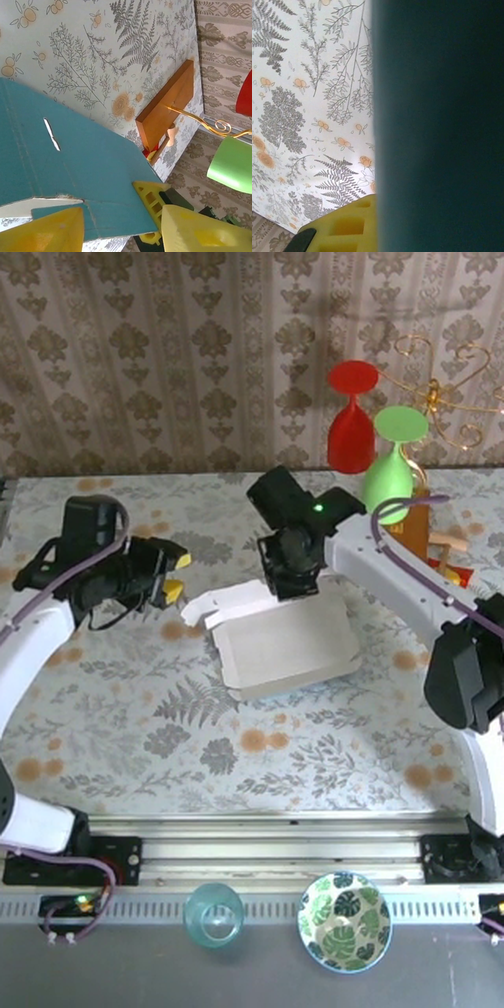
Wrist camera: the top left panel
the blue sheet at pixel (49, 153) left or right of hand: left
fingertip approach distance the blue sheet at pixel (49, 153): 6.6 centimeters
